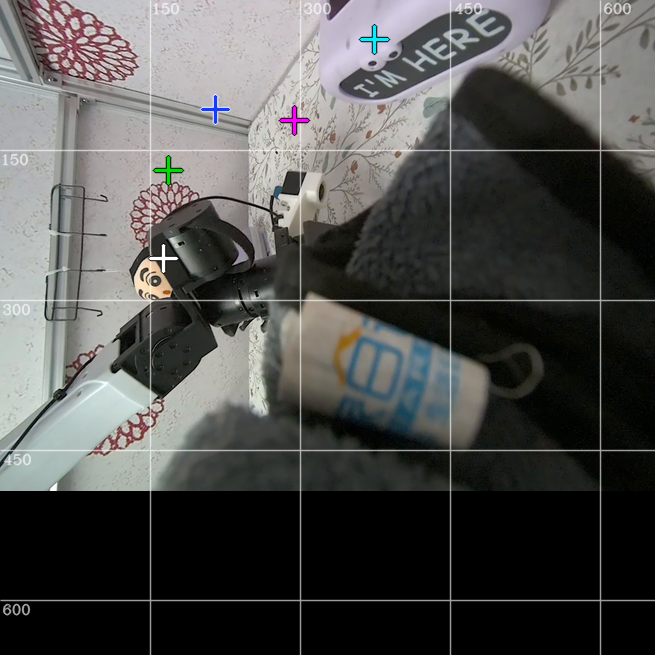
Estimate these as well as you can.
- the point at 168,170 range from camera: 78.1 cm
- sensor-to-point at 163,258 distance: 31.4 cm
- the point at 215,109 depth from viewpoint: 81.2 cm
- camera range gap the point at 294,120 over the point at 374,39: 34.5 cm
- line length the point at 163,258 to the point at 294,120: 35.8 cm
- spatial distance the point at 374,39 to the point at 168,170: 68.1 cm
